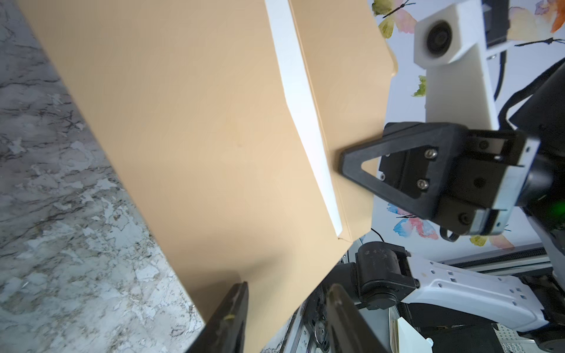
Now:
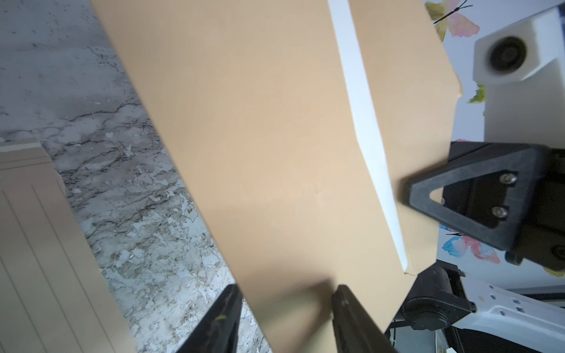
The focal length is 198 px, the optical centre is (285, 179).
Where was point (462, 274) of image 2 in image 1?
[408, 255]
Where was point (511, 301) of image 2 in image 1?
[447, 273]
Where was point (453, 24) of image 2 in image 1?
[399, 20]
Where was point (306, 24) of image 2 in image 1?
out of view
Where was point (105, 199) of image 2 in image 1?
out of view
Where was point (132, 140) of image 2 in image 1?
[22, 132]
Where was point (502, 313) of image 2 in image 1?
[440, 285]
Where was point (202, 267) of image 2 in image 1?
[136, 283]
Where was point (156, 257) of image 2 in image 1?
[66, 280]
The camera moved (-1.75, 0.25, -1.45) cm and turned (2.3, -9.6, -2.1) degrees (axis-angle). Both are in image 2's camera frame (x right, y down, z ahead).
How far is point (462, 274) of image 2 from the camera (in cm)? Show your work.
Same point in image 1: (408, 255)
Lens distortion: small, but non-square pixels can throw off triangulation
Estimated depth ≈ 30.4 cm
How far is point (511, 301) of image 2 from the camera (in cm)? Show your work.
Same point in image 1: (447, 273)
Lens distortion: small, but non-square pixels can throw off triangulation
Estimated depth ≈ 27.1 cm
